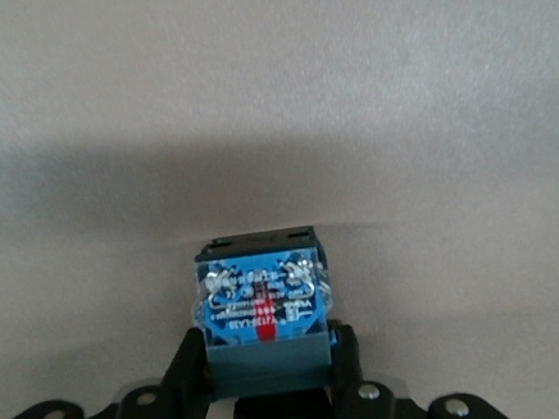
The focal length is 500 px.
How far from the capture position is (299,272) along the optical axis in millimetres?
141

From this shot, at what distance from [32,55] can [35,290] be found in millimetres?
76

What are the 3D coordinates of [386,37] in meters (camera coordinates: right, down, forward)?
(0.033, -0.054, 0.150)

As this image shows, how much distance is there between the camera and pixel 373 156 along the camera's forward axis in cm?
15.6

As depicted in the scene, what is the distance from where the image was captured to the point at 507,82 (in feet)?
0.495

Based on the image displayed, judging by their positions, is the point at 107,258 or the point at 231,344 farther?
the point at 107,258

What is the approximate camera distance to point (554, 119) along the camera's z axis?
152 millimetres

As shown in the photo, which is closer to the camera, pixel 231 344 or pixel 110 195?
pixel 231 344

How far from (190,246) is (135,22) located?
2.87 inches

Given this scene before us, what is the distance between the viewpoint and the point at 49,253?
0.542ft

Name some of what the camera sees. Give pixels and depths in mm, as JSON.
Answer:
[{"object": "button", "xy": [263, 313], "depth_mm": 140}]

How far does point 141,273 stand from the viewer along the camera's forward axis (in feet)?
0.542

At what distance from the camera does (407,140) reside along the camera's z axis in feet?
0.509

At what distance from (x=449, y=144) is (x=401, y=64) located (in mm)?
29

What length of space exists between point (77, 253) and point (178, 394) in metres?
0.064

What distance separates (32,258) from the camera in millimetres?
166

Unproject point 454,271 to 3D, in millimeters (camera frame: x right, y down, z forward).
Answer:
(57, 20, 161)
